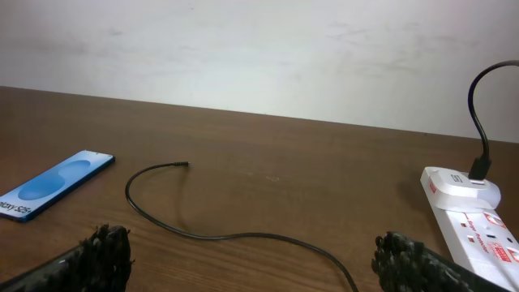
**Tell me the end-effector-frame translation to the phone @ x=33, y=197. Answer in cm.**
In the end effector's own frame, reaching the phone @ x=33, y=197 takes a move of 30.9 cm to the left, 14.3 cm down and 22.2 cm forward.

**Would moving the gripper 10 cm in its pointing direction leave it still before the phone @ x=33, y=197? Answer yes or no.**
yes

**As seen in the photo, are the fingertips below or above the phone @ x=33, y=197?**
The fingertips appear below the phone @ x=33, y=197 in the photo.

